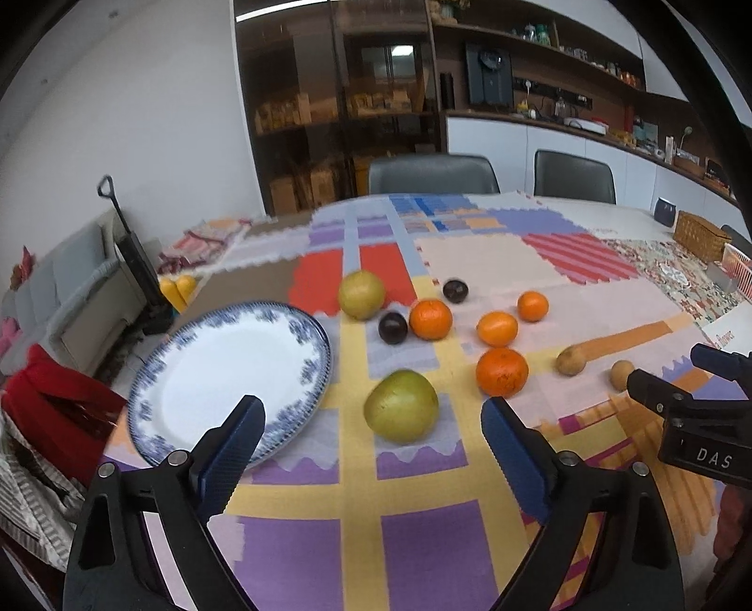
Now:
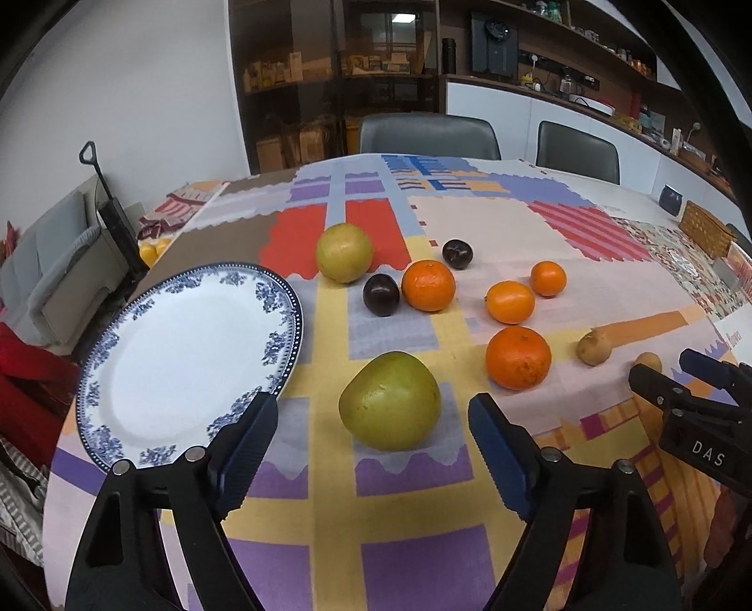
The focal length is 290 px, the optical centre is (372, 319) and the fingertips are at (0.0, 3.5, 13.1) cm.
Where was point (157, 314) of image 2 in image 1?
[200, 345]
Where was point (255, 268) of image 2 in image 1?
[285, 306]
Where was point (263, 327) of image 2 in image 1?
[298, 355]
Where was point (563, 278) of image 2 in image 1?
[545, 305]
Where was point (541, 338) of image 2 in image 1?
[519, 355]
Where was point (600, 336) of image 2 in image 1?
[574, 351]
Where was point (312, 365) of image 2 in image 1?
[340, 384]
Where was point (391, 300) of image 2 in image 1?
[401, 332]
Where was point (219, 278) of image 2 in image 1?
[255, 315]
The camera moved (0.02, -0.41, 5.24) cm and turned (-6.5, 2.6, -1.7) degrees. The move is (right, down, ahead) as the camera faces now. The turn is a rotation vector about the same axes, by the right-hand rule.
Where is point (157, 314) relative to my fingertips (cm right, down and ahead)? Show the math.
Match in image 1: (200, 345)
Lens distortion: too large to triangulate
Estimated depth: about 21.8 cm
Right of the camera: about -20.4 cm
Down from the camera: about -0.5 cm
From the fingertips = (right, down, depth) - fingertips = (-20.4, -0.5, 21.8) - (0.0, 3.5, 13.1) = (-20.4, -4.0, 8.7) cm
Between the fingers? no
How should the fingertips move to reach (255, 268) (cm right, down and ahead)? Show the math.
Match in image 1: (285, 306)
Lens distortion: too large to triangulate
Estimated depth: about 24.5 cm
Right of the camera: about -10.7 cm
Down from the camera: about -4.7 cm
From the fingertips = (right, down, depth) - fingertips = (-10.7, -4.7, 24.5) - (0.0, 3.5, 13.1) = (-10.7, -8.2, 11.4) cm
Between the fingers? no
